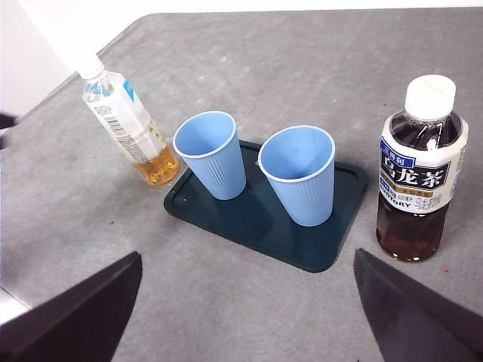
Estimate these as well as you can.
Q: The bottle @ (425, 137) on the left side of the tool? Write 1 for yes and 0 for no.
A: 0
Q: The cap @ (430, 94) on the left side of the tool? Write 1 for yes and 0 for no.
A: 0
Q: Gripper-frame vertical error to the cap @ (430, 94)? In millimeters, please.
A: 42 up
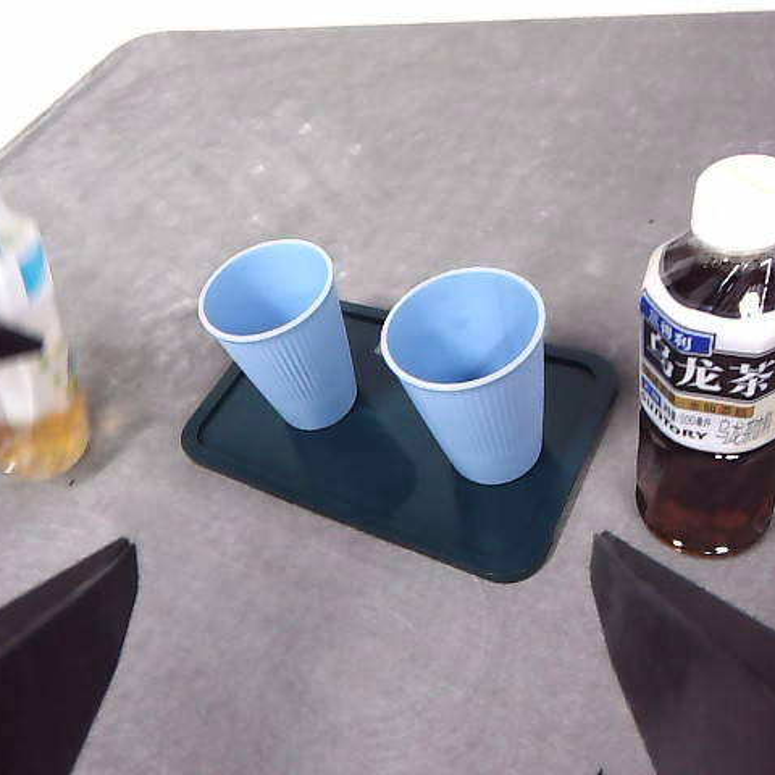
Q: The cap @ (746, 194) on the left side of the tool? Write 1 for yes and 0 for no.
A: 0
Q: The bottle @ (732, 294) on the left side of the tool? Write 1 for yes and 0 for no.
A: 0
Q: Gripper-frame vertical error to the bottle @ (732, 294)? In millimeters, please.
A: 11 up
